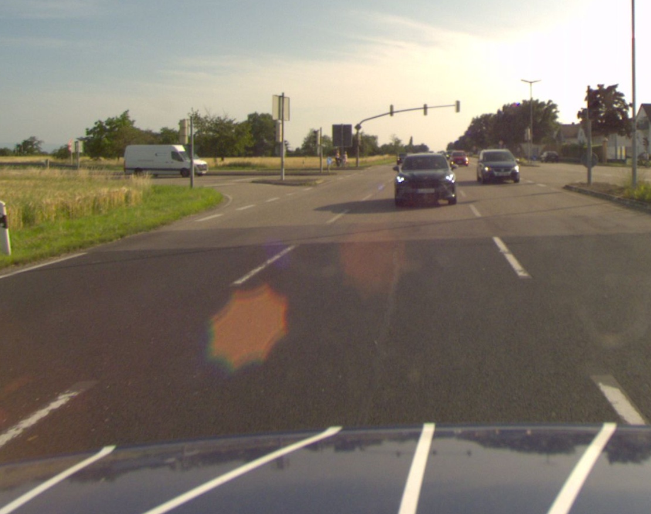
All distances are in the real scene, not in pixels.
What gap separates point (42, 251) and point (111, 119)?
75.3m

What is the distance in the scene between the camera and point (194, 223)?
1564cm

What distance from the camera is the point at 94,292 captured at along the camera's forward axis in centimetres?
805

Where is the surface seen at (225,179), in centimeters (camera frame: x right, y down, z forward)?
(-663, -553, 3910)

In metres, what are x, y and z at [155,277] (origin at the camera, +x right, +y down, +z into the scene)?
(-2.35, 0.23, 8.58)

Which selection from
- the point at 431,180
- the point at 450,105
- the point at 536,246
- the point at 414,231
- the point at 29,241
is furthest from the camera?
the point at 450,105

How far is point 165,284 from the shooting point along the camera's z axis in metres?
8.15

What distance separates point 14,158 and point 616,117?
80.7m

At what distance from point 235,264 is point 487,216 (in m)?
6.77

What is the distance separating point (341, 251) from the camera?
381 inches

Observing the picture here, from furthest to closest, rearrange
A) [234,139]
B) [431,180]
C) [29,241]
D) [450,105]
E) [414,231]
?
[234,139], [450,105], [431,180], [29,241], [414,231]

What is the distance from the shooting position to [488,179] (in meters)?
26.3

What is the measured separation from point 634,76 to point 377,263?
10584 millimetres

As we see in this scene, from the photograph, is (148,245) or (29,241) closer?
(148,245)

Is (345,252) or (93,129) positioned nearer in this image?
(345,252)

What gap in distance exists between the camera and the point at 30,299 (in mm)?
7894

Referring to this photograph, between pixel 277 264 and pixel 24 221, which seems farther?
pixel 24 221

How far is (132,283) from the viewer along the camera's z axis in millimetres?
8375

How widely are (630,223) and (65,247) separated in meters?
11.4

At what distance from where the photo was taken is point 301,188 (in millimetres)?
28226

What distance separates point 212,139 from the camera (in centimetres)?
7526

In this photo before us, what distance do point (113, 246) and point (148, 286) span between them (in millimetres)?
4132

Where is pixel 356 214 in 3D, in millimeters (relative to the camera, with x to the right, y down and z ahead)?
(991, -1238, 15488)
